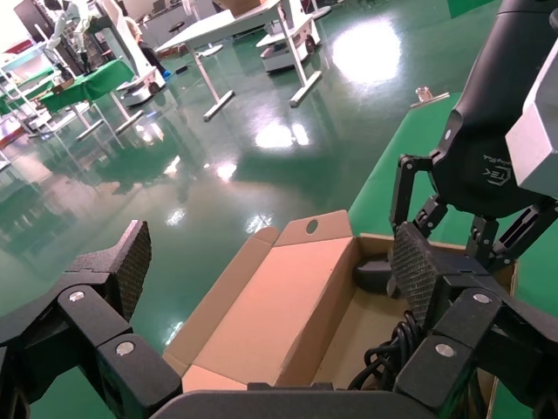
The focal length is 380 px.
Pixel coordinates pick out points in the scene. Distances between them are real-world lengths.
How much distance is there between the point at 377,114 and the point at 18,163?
198.77 inches

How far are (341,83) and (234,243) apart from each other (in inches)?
63.90

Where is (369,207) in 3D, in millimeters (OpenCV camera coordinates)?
(145, -3, 633)

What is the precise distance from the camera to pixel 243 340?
1.607 ft

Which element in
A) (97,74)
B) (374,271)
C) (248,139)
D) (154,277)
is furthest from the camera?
(97,74)

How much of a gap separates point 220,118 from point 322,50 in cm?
119.1

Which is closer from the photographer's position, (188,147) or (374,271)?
(374,271)

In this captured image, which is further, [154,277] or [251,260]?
[154,277]

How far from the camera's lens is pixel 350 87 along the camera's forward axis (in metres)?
2.73

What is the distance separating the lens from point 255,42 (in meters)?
4.90

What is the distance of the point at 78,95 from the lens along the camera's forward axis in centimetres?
396.4

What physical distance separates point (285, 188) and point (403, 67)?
131.8cm

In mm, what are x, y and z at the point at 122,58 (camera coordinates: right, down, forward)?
(-1959, -1894, 4600)

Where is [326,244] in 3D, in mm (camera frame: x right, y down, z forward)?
(65, 50, 539)

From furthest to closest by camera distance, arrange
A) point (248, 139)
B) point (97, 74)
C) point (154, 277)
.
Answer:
point (97, 74) → point (248, 139) → point (154, 277)

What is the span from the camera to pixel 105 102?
5.67 m

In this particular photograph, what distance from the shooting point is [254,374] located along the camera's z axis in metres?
0.43

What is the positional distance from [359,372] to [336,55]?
130.02 inches

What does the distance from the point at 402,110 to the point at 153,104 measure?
10.789 feet

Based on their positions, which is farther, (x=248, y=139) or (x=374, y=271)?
(x=248, y=139)

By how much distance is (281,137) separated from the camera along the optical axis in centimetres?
256.4

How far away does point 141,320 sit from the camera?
1.69 m

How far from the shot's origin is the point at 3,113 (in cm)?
590.1
